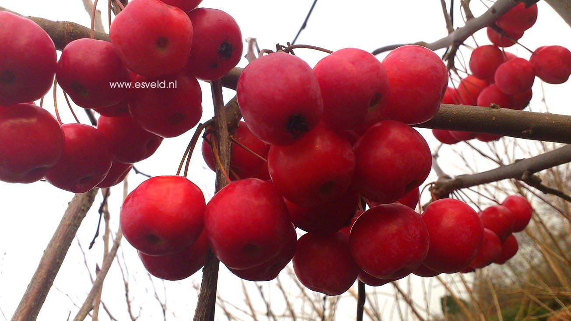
Which of the two, the red crab apple at x=289, y=102 or the fruit stem at x=56, y=101, is further from the camera? The fruit stem
Not the length, the width: how wide is the red crab apple at x=289, y=102? 0.022m
Width of the fruit stem at x=56, y=101 please. 0.001m
